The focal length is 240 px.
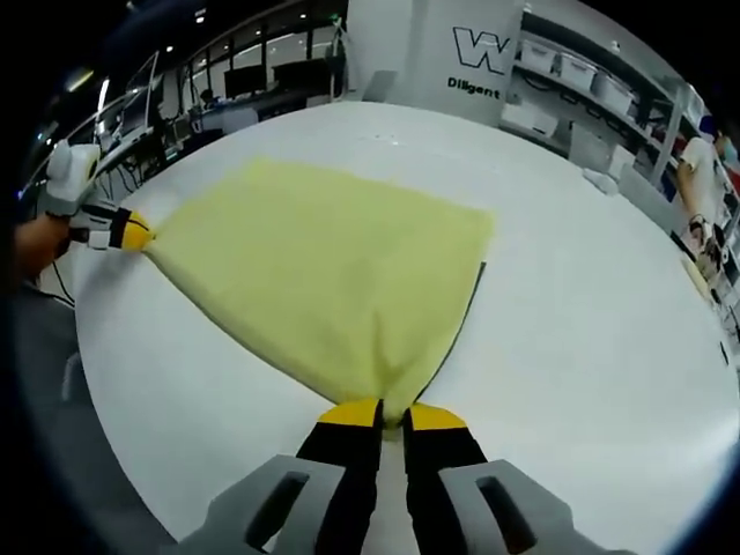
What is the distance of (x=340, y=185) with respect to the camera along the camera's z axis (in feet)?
0.831

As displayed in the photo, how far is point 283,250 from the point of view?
179mm

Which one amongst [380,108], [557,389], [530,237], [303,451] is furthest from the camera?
[380,108]

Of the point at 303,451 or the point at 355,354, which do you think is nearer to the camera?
the point at 303,451

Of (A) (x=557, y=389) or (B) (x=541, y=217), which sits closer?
(A) (x=557, y=389)

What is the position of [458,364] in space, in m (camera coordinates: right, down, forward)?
(0.045, 0.046, 0.138)

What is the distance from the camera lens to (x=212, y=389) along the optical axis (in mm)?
113

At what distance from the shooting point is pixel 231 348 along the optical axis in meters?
0.132

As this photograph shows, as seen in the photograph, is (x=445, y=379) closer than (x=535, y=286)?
Yes

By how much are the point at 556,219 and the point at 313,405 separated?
14.55 inches

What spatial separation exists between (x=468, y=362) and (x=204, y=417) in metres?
0.166

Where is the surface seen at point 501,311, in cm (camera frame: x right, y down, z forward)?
(8.7, 1.6, 16.6)

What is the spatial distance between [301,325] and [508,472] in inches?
5.02

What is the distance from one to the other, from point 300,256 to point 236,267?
0.054 meters

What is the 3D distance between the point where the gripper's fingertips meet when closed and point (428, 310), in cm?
5.0

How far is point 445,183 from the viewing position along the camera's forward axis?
0.970 feet

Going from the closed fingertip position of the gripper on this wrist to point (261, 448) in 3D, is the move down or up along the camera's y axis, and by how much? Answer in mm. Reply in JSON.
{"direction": "down", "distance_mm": 28}

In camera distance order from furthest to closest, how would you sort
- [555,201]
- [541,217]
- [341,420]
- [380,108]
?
[380,108] > [555,201] > [541,217] > [341,420]

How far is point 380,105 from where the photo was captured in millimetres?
766

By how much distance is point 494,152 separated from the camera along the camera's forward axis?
45.3 centimetres

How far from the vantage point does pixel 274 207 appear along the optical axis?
8.63 inches

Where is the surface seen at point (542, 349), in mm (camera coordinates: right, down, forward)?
(115, 44, 146)

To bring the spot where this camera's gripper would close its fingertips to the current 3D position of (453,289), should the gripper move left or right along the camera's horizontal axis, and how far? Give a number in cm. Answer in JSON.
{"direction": "right", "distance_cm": 3.7}

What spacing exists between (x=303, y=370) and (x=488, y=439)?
11.1 centimetres

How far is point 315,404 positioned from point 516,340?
0.448ft

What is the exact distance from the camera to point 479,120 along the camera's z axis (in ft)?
6.237

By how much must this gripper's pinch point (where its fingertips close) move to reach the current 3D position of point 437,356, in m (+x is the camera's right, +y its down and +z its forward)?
(0.019, -0.018, 0.004)
